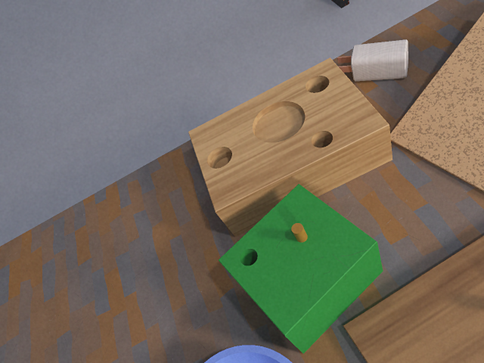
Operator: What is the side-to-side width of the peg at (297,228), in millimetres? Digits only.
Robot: 7
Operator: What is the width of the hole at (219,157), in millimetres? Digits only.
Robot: 21
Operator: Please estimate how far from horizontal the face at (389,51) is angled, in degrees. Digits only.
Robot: 3
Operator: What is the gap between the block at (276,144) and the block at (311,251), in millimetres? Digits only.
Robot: 13
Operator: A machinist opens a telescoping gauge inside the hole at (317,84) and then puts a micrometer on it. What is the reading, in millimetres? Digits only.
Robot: 19
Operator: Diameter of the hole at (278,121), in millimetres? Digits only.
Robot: 42
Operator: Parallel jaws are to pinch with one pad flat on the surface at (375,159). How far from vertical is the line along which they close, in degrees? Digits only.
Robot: 90
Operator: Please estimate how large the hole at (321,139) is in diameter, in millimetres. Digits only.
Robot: 16
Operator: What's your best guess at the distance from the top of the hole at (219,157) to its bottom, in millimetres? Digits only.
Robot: 14
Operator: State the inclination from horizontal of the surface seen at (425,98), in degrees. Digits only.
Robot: 19
